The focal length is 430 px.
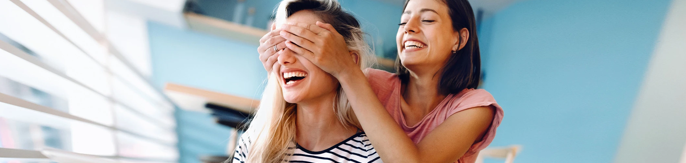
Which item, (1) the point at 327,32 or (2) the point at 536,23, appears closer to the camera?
(1) the point at 327,32

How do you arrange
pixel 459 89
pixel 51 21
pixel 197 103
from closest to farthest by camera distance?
pixel 459 89 < pixel 51 21 < pixel 197 103

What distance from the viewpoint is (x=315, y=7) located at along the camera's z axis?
0.74 meters

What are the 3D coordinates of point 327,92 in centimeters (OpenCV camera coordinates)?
(-3, 2, 73)

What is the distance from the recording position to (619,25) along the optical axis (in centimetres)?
80

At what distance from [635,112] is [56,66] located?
144 centimetres

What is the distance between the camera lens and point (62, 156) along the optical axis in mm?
857

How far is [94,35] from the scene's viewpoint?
1447 mm

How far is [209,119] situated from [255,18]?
73 cm

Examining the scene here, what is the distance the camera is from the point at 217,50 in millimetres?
1800

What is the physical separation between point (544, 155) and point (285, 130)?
0.55 meters

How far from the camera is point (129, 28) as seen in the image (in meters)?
1.86

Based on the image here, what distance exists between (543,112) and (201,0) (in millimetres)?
1165

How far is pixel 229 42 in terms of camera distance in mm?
1761

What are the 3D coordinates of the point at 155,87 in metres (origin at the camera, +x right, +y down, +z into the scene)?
(-0.85, 0.03, 1.94)

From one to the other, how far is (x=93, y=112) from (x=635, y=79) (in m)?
1.52

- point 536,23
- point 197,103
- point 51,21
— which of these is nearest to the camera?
point 536,23

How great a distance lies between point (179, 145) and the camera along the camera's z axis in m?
2.07

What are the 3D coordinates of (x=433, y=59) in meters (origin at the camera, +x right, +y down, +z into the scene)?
(0.15, -0.04, 0.72)

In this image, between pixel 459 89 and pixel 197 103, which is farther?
pixel 197 103

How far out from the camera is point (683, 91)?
75 centimetres

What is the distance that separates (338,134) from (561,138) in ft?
1.54

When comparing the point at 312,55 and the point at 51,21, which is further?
the point at 51,21
